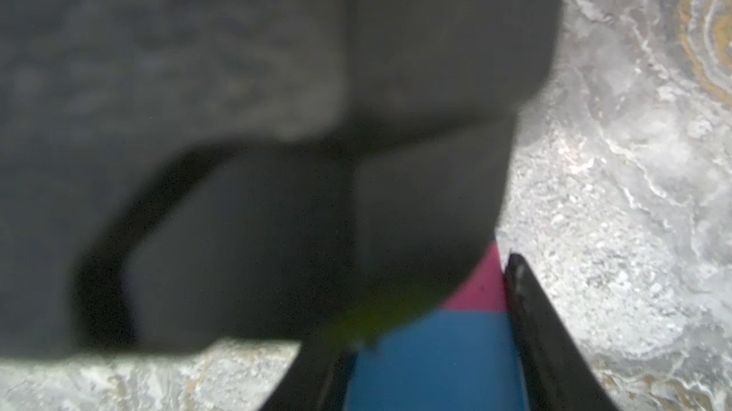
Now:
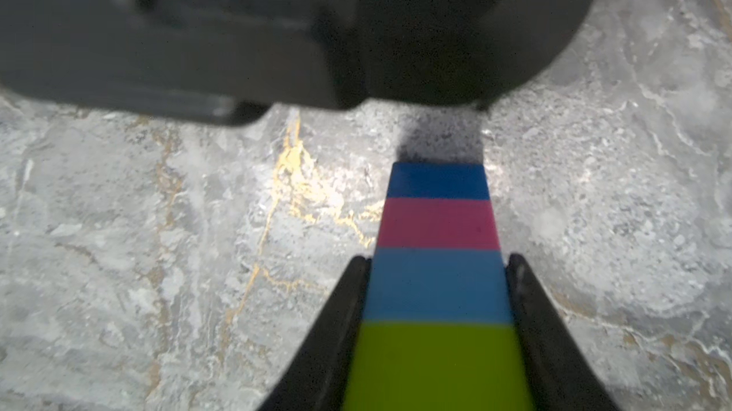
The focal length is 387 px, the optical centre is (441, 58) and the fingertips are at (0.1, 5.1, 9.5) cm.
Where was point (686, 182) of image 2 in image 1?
[661, 232]
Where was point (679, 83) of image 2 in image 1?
[650, 136]
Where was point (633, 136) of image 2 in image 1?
[602, 191]
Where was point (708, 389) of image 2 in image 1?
out of view
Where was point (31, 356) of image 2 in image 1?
out of view
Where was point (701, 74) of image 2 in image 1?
[673, 126]
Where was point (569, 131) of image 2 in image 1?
[533, 191]
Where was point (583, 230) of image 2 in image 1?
[554, 285]
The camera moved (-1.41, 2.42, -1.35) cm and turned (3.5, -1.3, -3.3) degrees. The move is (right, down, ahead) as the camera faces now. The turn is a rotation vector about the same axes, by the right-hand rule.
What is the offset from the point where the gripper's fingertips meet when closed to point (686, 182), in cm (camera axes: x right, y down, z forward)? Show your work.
Same point in image 1: (661, 232)
Lens distortion: small
With the camera's turn undone = (661, 232) rotated by (-3.5, 1.3, 3.3) degrees = (668, 277)
Disparity in y = 277 − 182 = 95 px
Pixels from centre = 277 − 58 = 219 px
Depth = (focal length × move down − pixels from centre × move ahead) ÷ disparity = (387 × 2.42 − 219 × (-1.35)) ÷ 95 = (936.54 − (-295.65)) ÷ 95 = 1232.19 ÷ 95 = 13.0 cm
Right of the camera ≈ 8.3 cm
Down from the camera ≈ 3.9 cm
From the fingertips = (right, down, depth) − fingertips = (8.3, 3.9, 13.0) − (0.1, 5.1, 9.5) = (8.2, -1.2, 3.5) cm
Is that point where the fingertips would close? no
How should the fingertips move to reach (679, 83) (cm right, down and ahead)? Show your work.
Same point in image 1: (650, 136)
Lens distortion: small
With the camera's turn undone = (650, 136) rotated by (-3.5, 1.3, 3.3) degrees = (659, 175)
Disparity in y = 175 − 83 = 92 px
Pixels from centre = 175 − 58 = 117 px
Depth = (focal length × move down − pixels from centre × move ahead) ÷ disparity = (387 × 2.42 − 117 × (-1.35)) ÷ 92 = (936.54 − (-157.95)) ÷ 92 = 1094.49 ÷ 92 = 11.9 cm
Right of the camera = (x − centre x) × depth ÷ focal length = (679 − 441) × 11.9 ÷ 387 = 7.3 cm
Down from the camera = (y − centre y) × depth ÷ focal length = (83 − 58) × 11.9 ÷ 387 = 0.8 cm
From the fingertips = (right, down, depth) − fingertips = (7.3, 0.8, 11.9) − (0.1, 5.1, 9.5) = (7.2, -4.3, 2.4) cm
Is that point where the fingertips would close? no
